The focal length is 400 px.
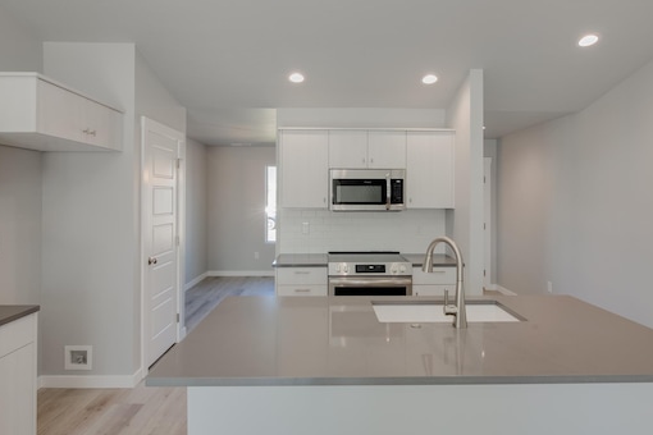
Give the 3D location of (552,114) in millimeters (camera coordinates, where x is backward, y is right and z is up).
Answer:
(-4310, 2546, 1161)

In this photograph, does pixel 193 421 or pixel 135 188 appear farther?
pixel 135 188

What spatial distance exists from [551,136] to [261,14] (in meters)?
3.71

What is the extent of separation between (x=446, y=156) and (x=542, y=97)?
1.12 meters

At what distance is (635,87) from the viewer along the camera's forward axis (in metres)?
3.32

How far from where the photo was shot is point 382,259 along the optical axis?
3874 mm

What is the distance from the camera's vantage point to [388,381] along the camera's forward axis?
1.25m

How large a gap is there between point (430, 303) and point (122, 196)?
2.47 meters

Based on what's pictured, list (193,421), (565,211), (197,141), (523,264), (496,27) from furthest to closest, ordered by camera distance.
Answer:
(197,141) → (523,264) → (565,211) → (496,27) → (193,421)

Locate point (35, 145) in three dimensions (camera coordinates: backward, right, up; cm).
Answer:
(-282, -195, 49)

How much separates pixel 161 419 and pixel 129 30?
2760mm

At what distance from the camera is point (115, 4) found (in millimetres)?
2723

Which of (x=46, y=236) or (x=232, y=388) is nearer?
(x=232, y=388)

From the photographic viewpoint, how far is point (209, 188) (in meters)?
7.48

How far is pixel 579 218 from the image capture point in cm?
419

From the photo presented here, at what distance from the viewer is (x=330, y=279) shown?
3730 mm

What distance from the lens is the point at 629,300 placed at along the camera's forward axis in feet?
11.5

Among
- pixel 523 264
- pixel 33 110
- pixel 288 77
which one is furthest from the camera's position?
pixel 523 264

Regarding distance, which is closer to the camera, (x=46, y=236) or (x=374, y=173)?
(x=46, y=236)

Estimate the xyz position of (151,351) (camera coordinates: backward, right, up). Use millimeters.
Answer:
(-3601, -1479, -1133)

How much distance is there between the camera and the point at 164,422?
281 cm

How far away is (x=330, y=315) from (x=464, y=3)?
7.29ft

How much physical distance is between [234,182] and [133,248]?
429 centimetres
